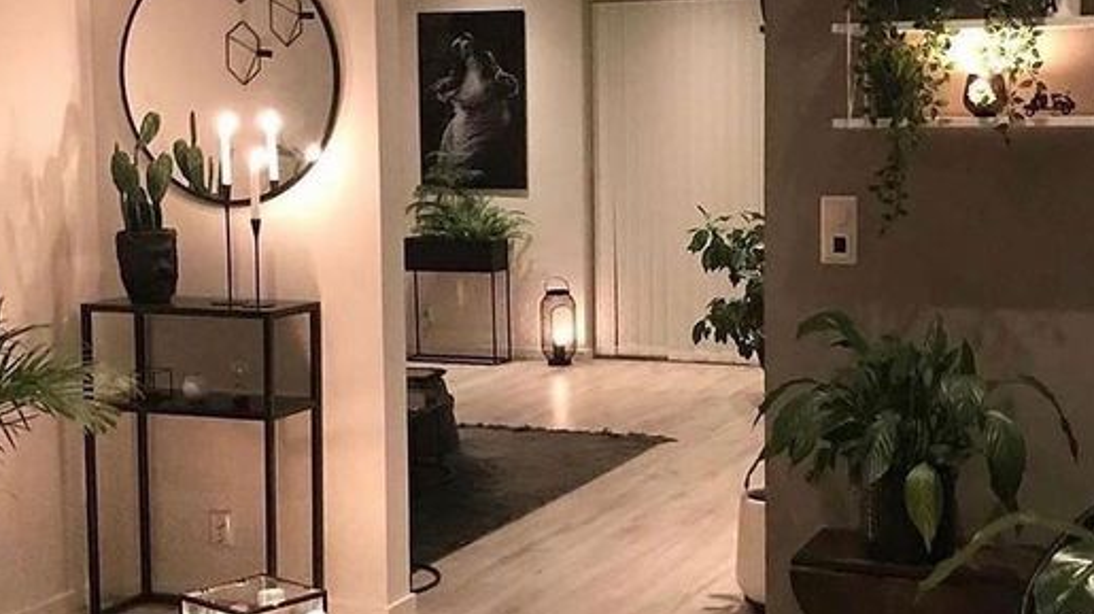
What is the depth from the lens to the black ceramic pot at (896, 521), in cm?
379.7
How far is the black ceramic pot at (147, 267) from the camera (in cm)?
496.5
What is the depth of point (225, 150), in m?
4.906
